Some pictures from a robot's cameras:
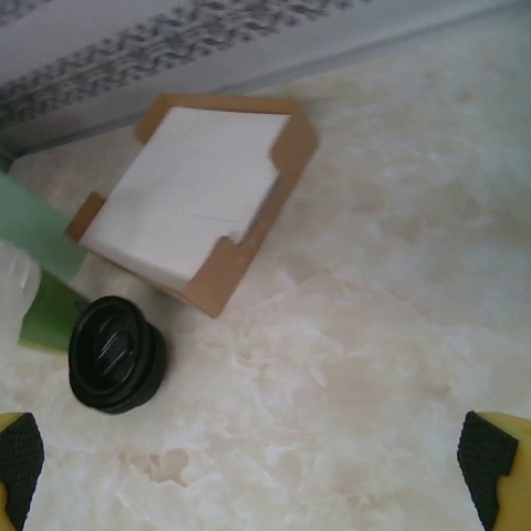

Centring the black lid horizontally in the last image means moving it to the right.
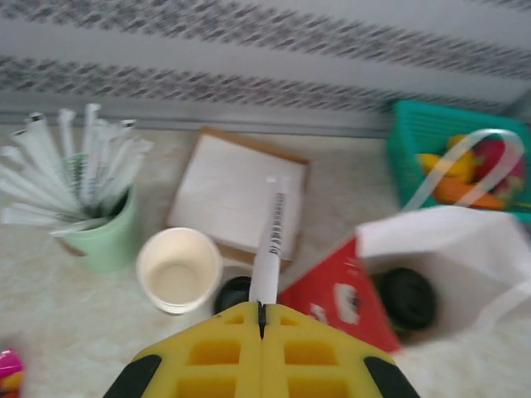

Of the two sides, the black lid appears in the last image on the right.
